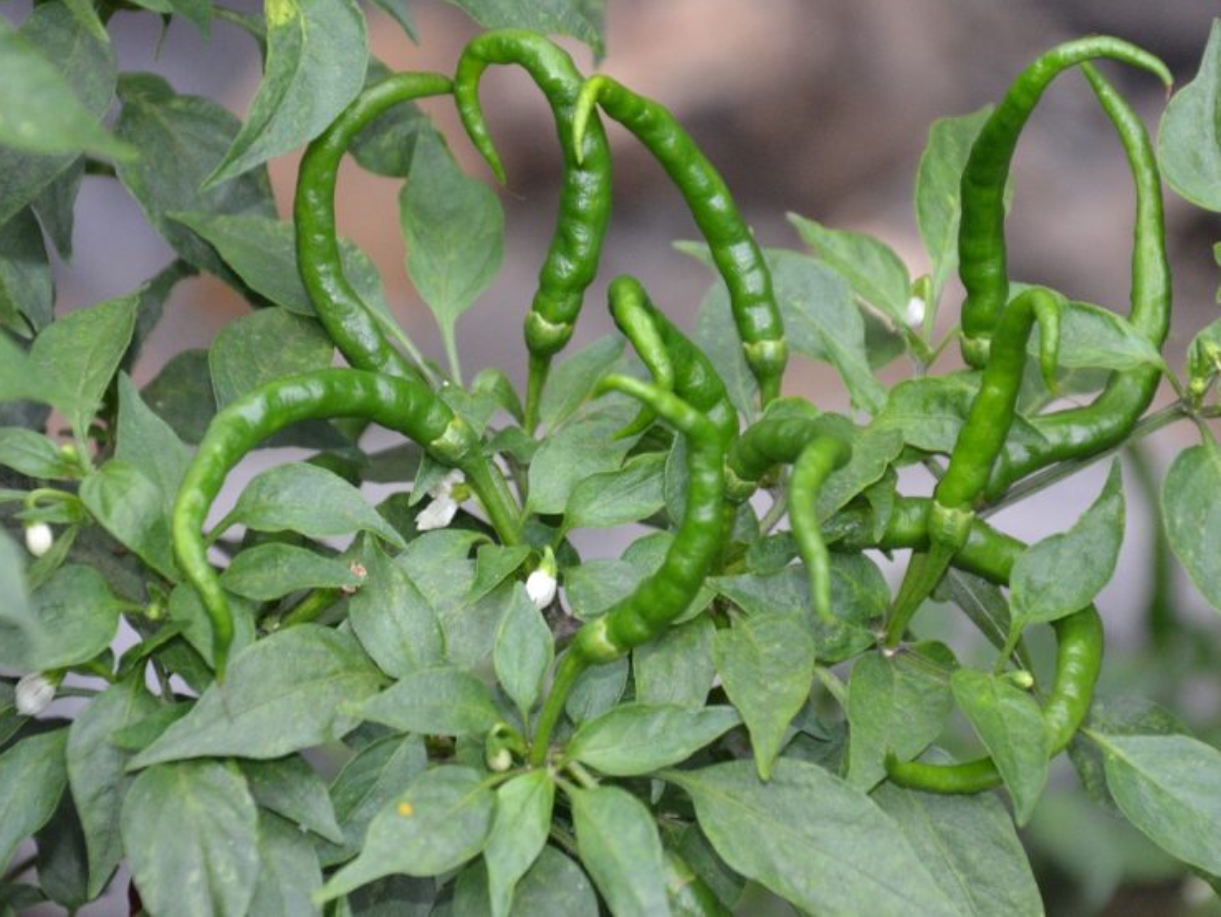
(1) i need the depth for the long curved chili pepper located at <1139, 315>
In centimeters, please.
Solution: 68 centimeters
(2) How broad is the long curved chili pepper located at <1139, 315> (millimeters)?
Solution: 9 millimeters
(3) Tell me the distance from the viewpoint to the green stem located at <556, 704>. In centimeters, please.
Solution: 62 centimeters
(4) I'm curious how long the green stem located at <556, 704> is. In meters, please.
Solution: 0.03 meters
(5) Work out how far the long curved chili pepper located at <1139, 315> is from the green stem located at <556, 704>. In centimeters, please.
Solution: 17 centimeters
